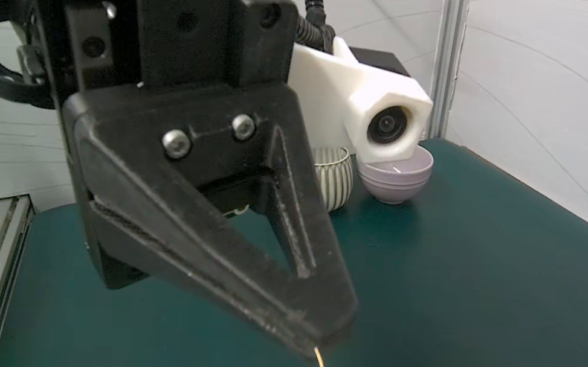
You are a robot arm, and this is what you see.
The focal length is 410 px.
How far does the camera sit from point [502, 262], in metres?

approximately 0.522 m

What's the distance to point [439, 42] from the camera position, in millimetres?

approximately 770 mm

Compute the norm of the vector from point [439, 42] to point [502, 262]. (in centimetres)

approximately 42.6 cm

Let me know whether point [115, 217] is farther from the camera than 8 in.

no

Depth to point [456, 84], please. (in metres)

approximately 0.791 m

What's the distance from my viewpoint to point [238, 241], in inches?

approximately 4.3 in

